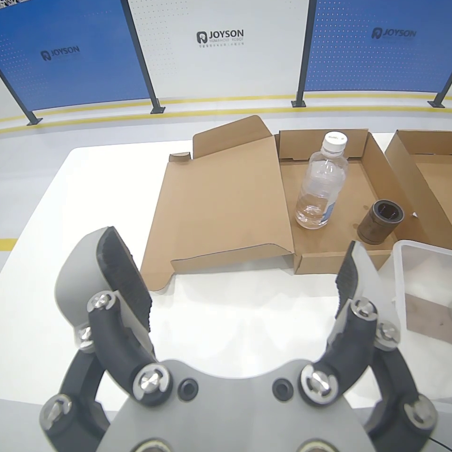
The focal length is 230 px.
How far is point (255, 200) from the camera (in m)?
0.422
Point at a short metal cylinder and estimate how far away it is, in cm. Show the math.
Position in the image: (385, 214)
Edge pixels: (368, 211), (391, 232)
Size in pixels = sqrt((391 - 368)^2 + (232 - 211)^2) = 31 px
True size ≈ 5.0 cm
Distance from the camera = focal length * true size / size in pixels = 230 * 5.0 / 31 = 37.1 cm
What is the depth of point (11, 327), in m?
0.360
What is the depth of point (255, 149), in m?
0.502
